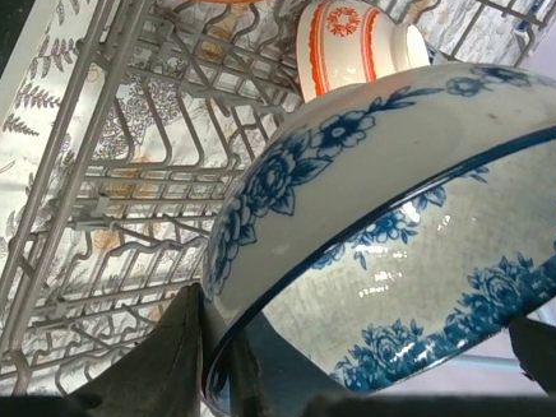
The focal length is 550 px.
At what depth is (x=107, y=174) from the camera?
0.342 m

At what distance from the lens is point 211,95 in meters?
0.370

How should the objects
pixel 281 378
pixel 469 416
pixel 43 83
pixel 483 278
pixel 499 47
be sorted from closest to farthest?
1. pixel 469 416
2. pixel 281 378
3. pixel 483 278
4. pixel 43 83
5. pixel 499 47

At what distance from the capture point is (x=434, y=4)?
0.529 metres

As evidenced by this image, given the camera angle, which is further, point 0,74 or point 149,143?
point 149,143

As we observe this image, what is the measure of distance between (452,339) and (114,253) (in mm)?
264

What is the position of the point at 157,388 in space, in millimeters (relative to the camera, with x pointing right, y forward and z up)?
(-17, 75, -25)

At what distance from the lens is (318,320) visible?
0.603 feet

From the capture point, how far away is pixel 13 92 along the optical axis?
0.862 feet

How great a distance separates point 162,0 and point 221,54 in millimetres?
66

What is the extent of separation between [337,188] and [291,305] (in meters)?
0.085

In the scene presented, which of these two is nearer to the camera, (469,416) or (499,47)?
(469,416)

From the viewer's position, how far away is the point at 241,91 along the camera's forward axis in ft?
1.305

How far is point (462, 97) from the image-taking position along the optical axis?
0.112 meters

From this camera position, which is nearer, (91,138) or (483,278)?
(483,278)

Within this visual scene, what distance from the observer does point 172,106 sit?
1.160 feet

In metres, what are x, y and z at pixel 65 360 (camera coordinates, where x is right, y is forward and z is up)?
(-0.166, 0.412, -0.119)

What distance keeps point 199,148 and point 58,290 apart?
14.1 cm

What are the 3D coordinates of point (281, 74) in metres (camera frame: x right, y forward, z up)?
(0.001, 0.421, 0.101)

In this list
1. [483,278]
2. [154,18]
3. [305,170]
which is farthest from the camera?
[154,18]

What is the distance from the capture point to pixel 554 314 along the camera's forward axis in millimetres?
780

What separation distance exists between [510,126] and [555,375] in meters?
0.100
